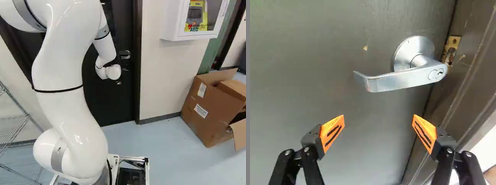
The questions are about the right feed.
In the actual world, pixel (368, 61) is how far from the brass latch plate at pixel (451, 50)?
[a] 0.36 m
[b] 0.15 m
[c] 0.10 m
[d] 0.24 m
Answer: b
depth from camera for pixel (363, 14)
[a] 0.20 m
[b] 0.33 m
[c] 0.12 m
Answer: c
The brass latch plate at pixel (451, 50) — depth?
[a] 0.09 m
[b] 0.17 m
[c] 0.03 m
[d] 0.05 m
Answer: b
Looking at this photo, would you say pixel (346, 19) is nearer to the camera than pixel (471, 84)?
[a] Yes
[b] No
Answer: a
